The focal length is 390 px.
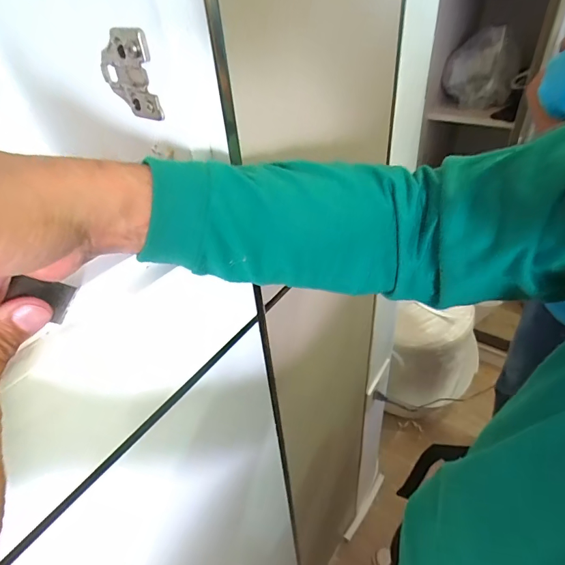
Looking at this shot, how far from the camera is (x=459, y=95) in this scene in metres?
1.182

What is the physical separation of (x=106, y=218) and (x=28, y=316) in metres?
0.064

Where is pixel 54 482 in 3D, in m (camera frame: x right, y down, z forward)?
(-0.150, 0.132, 0.256)

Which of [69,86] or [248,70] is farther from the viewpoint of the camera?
[248,70]

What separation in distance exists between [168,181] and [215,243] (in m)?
0.047

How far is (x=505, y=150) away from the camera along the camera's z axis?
11.03 inches

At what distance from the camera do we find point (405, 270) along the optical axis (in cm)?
29.9

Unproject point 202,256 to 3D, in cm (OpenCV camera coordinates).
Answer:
(-5.0, -1.6, 24.5)

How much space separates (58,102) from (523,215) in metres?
0.366

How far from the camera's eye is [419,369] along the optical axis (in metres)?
1.330

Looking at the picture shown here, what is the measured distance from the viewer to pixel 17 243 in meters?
0.154

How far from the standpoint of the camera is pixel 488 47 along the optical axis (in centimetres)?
103.8

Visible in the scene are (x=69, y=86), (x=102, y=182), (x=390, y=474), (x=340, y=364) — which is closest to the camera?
(x=102, y=182)

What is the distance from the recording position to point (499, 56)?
1.087 metres

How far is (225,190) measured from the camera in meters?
0.236

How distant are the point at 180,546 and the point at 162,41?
120.6 centimetres

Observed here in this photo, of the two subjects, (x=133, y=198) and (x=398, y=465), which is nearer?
(x=133, y=198)

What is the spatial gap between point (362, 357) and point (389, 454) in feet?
2.755

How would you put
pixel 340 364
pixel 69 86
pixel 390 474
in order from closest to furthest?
pixel 69 86
pixel 340 364
pixel 390 474

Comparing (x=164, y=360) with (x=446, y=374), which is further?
(x=446, y=374)

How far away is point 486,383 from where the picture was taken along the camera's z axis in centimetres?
164.0

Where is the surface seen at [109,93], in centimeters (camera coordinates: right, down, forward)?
(-12.4, -13.5, 27.8)

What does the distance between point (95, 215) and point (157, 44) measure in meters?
0.137
